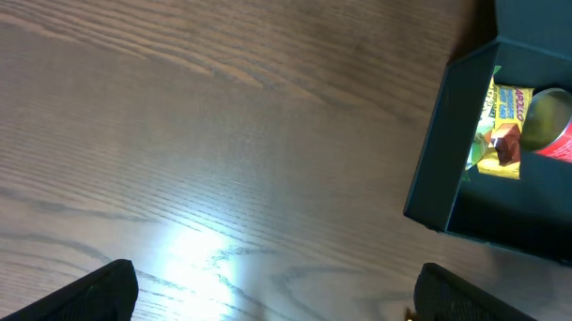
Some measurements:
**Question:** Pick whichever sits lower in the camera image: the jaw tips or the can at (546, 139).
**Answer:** the jaw tips

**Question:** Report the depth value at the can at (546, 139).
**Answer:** about 11.9in

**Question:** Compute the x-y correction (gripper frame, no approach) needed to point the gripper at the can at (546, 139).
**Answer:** right: 10.8in; down: 1.4in

